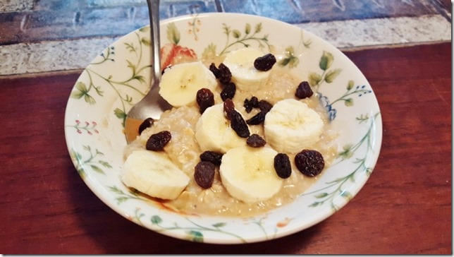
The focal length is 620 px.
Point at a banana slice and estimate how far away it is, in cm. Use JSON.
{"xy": [154, 174], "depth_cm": 32.1}
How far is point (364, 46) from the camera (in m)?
0.46
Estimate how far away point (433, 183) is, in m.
0.37
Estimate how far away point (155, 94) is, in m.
0.38
